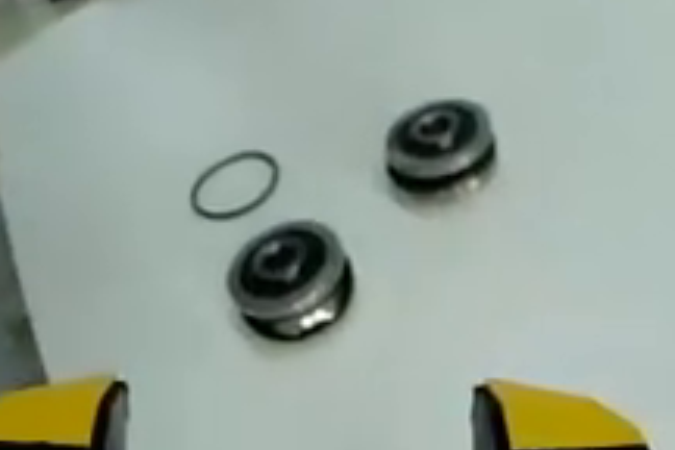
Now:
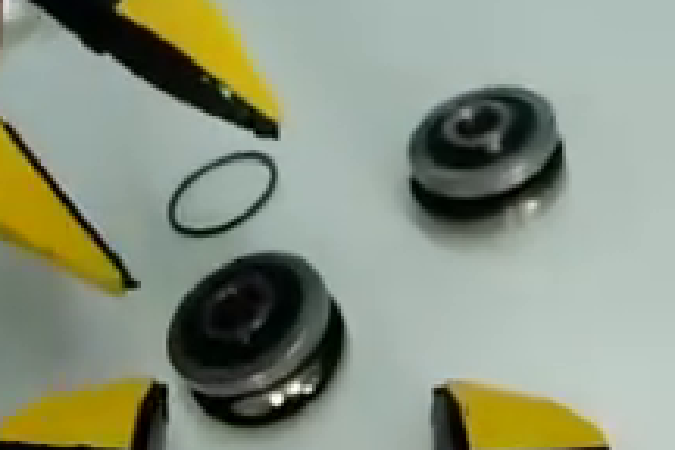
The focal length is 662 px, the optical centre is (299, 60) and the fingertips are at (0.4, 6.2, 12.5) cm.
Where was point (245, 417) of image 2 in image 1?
[284, 335]
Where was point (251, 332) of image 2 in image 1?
[291, 275]
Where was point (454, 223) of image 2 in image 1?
[418, 195]
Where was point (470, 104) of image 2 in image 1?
[430, 112]
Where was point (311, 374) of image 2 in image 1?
[330, 307]
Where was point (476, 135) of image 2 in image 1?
[433, 135]
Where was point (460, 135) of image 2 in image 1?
[422, 134]
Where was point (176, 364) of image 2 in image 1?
[235, 296]
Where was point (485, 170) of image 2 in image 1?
[439, 159]
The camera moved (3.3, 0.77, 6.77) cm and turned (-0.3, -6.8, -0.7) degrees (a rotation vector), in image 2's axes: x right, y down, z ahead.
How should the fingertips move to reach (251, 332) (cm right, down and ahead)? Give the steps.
Match in image 1: (291, 275)
Lens distortion: noticeable, but triangulation still works here
Corrected for the turn = (291, 275) rotated by (0.3, 6.8, 0.7) degrees = (367, 273)
Shift in x = 367 - 251 = 116 px
Pixels from centre = 367 - 299 = 68 px
Depth = (focal length · move right - pixels from centre · move ahead) / shift = (662 · 3.3 - 68 · 6.77) / 116 = (2184.6 - 460.36) / 116 = 1724.24 / 116 = 14.9 cm
Right of the camera ≈ -1.1 cm
Down from the camera ≈ 6.5 cm
Offset = (right, down, depth) - fingertips = (-1.1, 6.5, 14.9) - (0.4, 6.2, 12.5) = (-1.5, 0.3, 2.4) cm
Is that point where the fingertips would close? no
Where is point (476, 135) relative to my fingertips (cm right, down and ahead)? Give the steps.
Match in image 1: (433, 135)
Lens distortion: small
Corrected for the turn = (433, 135) rotated by (0.3, 6.8, 0.7) degrees = (516, 136)
Shift in x = 516 - 476 = 40 px
Pixels from centre = 516 - 299 = 217 px
Depth = (focal length · move right - pixels from centre · move ahead) / shift = (662 · 3.3 - 217 · 6.77) / 40 = (2184.6 - 1469.09) / 40 = 715.51 / 40 = 17.9 cm
Right of the camera ≈ 4.9 cm
Down from the camera ≈ 2.1 cm
Offset = (right, down, depth) - fingertips = (4.9, 2.1, 17.9) - (0.4, 6.2, 12.5) = (4.5, -4.1, 5.4) cm
Is that point where the fingertips would close? no
